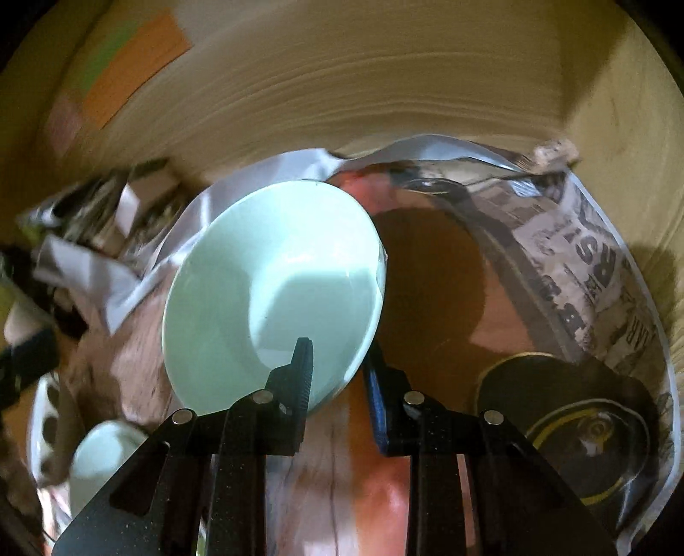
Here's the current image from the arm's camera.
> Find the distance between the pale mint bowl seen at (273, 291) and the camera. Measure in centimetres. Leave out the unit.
17.9
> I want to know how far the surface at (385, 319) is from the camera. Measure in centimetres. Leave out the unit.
15.3
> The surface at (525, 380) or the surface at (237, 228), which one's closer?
surface at (525, 380)
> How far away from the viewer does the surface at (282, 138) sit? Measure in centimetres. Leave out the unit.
23.1
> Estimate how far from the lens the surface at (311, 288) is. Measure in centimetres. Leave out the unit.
16.8
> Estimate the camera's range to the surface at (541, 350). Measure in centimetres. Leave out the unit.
10.6
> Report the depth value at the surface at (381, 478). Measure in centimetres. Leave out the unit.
10.0
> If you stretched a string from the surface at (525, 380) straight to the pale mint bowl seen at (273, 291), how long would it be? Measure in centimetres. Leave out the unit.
16.6
